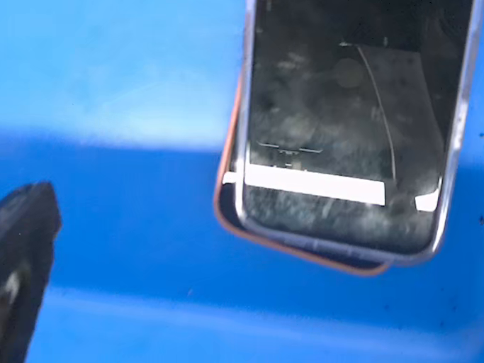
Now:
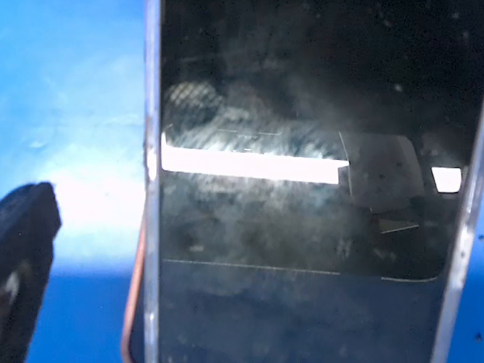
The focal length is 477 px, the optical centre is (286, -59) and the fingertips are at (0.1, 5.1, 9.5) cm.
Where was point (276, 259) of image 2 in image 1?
[328, 120]
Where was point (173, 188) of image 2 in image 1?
[260, 65]
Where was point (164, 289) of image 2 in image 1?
[250, 140]
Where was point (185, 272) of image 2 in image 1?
[266, 128]
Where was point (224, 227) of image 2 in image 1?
[293, 95]
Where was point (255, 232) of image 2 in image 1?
[314, 99]
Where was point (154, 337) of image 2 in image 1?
[242, 175]
